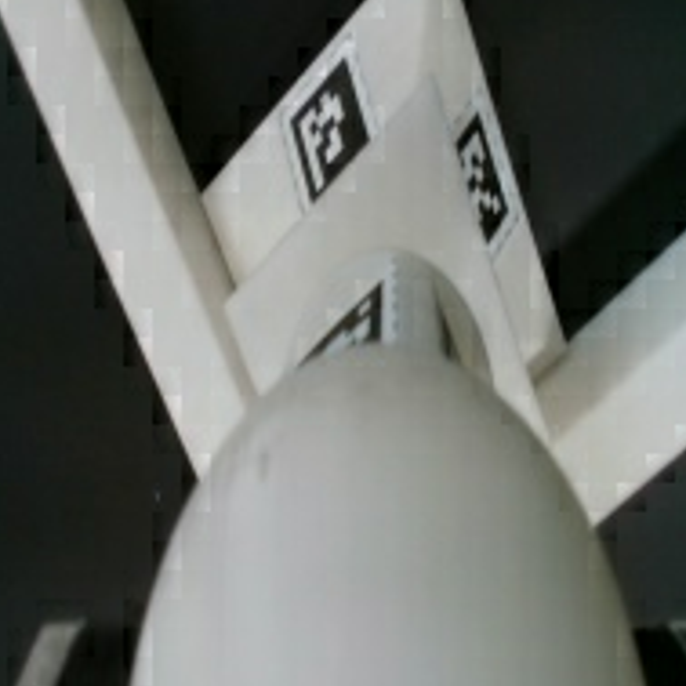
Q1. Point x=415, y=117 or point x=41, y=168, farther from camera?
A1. I'd go with point x=41, y=168.

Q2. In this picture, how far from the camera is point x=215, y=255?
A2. Maybe 7.2 in.

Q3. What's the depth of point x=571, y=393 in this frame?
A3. Estimated at 6.9 in.

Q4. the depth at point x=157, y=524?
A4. Looks like 8.5 in.

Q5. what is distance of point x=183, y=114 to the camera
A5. Around 7.4 in.

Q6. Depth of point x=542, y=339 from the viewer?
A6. About 7.2 in.

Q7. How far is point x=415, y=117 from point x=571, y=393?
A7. The distance is about 3.2 in.

